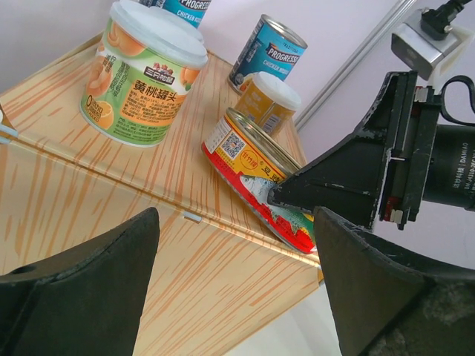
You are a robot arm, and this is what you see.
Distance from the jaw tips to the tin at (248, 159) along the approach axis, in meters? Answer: Approx. 0.082 meters
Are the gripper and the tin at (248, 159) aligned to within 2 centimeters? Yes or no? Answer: No
